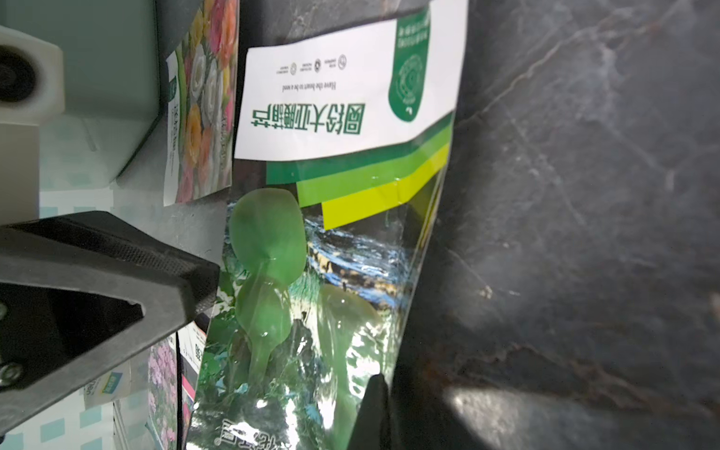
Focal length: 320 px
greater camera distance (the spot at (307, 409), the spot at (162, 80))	The spot at (162, 80)
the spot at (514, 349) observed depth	7.2 cm
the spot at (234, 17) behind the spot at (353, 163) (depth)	5.4 cm
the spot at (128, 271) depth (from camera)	12.3 cm
